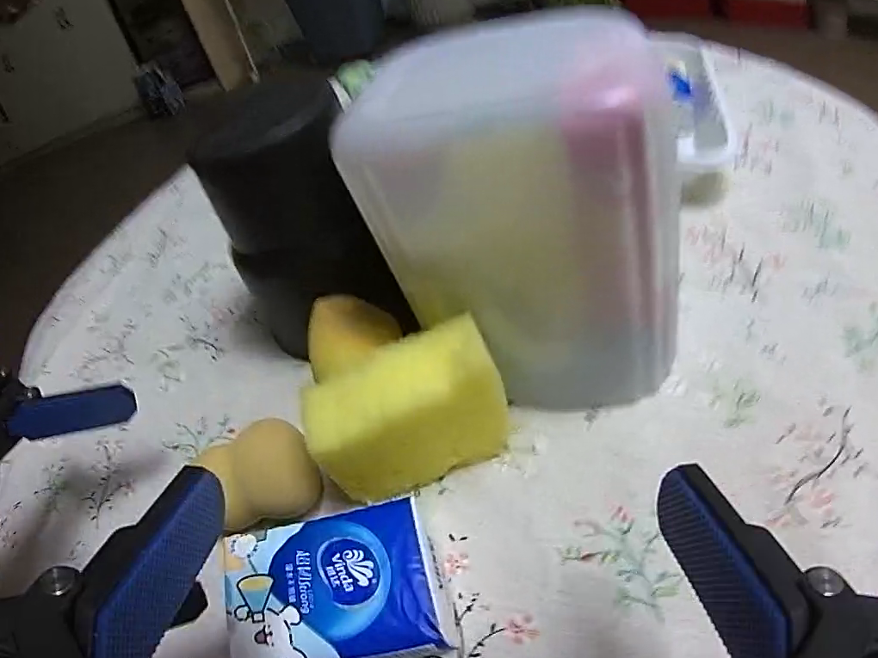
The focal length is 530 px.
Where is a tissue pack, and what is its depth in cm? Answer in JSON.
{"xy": [335, 591], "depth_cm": 14.8}
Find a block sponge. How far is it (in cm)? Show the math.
Position in the image: (408, 411)
Edge pixels: (309, 453), (500, 376)
Size in the image = √((500 - 309)² + (453 - 376)²) = 206 px
Real size ≈ 6.5 cm
Distance from the camera = focal length · real size / size in the image = 530 · 6.5 / 206 = 16.7 cm
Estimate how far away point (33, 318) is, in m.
1.39
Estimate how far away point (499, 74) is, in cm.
14.1
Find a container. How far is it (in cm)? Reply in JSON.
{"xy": [524, 205], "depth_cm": 14.1}
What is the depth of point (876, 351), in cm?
17.4
